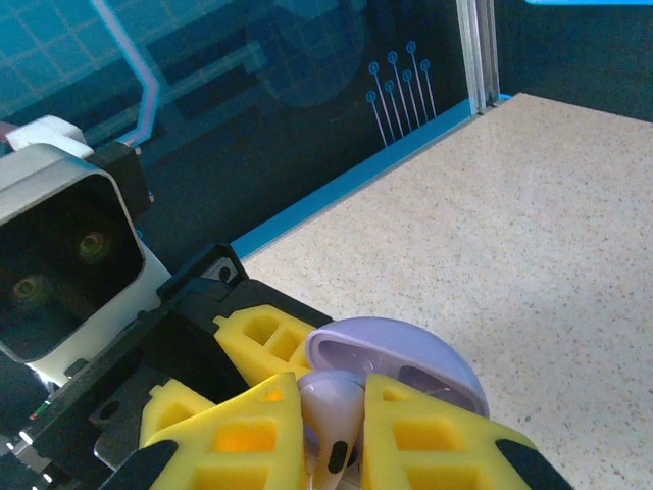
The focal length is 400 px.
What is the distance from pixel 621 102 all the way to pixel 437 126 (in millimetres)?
285

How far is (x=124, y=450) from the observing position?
0.101 meters

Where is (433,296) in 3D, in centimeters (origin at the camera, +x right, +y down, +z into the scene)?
(11.4, 5.2, 43.5)

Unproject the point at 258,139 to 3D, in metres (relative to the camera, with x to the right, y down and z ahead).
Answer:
(-0.106, -0.167, 0.608)

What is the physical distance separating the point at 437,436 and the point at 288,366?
0.056m

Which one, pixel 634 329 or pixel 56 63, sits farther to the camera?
pixel 56 63

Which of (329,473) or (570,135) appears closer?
(329,473)

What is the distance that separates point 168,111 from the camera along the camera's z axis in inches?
21.03

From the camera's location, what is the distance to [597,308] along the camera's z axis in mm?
362

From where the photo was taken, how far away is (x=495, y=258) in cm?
44.3

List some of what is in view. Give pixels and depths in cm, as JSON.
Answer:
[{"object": "blue-edged wall", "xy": [358, 180], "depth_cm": 67.8}, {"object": "lilac earbud", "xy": [329, 404], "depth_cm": 8.0}]

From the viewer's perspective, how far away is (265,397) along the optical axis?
79mm

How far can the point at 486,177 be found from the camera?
550 millimetres

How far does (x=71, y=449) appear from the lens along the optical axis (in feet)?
0.376

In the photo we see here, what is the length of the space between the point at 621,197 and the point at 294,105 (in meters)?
0.444

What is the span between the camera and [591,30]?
1.712 ft

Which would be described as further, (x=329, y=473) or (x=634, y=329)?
(x=634, y=329)

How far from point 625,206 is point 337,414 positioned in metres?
0.486
